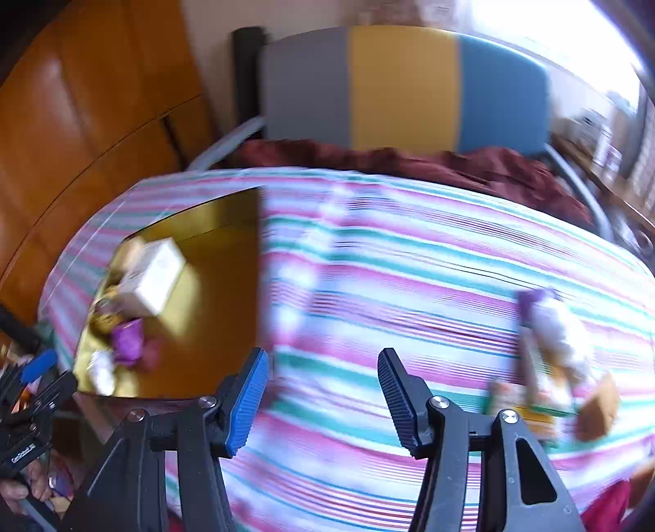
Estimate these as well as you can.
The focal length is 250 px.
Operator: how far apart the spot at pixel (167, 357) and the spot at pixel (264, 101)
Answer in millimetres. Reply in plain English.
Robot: The spot at pixel (264, 101) lies at a distance from the spot at pixel (167, 357) of about 1005 millimetres.
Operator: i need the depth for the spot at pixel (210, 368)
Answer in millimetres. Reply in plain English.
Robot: The z-distance from the camera to the spot at pixel (210, 368) is 231 millimetres.
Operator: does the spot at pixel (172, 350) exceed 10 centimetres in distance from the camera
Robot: Yes
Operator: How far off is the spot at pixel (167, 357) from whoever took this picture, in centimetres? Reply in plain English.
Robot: Measured from the camera, the spot at pixel (167, 357) is 24.4 centimetres away.
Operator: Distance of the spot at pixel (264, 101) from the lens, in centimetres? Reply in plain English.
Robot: The distance from the camera to the spot at pixel (264, 101) is 80.3 centimetres.
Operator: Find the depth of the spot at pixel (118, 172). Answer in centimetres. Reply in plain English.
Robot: The spot at pixel (118, 172) has a depth from the camera of 71.7 centimetres.
